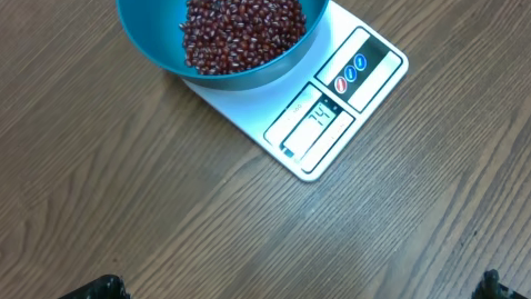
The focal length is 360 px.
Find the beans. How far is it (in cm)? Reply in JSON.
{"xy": [242, 22], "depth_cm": 31.7}
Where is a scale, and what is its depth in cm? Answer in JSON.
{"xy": [329, 108], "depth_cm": 32.9}
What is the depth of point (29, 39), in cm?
39.2
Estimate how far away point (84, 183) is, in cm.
35.2
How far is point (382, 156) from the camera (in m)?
0.335
